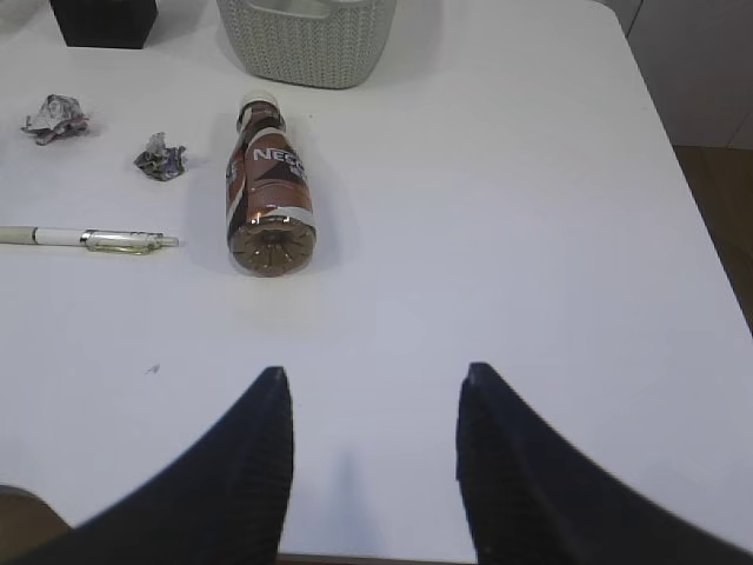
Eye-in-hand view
Query: Does the coffee bottle lie closer than 5.5 inches to the tips of the claw? Reply YES or NO.
Result: NO.
Query: Looking at the gripper, is the basket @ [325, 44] off to its left or its right?
Result: Left.
Query: Tell me the up/down offset of the basket relative to the end effector's line of sight in the wrist image. I need it in inches.
Result: 1.4 inches up.
Query: Ignoring left-right and up-down, how far ahead of the fingers along the approach axis is the basket, in inches?
Result: About 16.7 inches.
